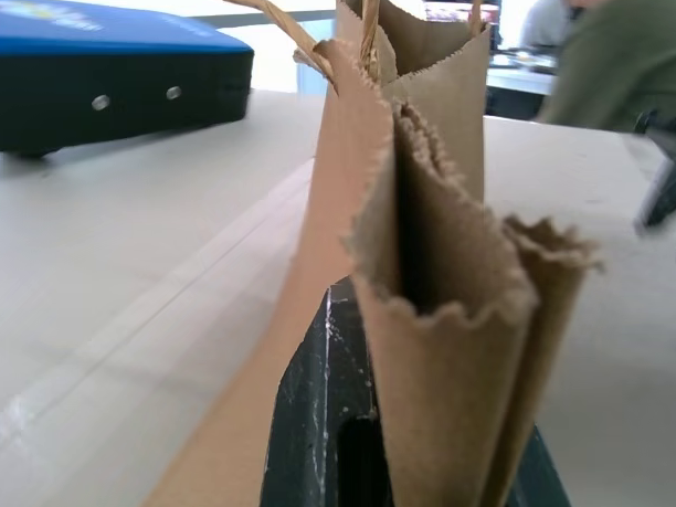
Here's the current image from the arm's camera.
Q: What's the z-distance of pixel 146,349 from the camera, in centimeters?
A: Approximately 23.6 centimeters
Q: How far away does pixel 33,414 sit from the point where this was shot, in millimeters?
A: Approximately 199 millimeters
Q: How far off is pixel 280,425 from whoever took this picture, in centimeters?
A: Approximately 5.9 centimeters
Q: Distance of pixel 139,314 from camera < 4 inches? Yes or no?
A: No
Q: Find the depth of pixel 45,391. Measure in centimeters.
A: Approximately 21.1 centimeters
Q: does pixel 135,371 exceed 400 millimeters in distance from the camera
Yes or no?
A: No
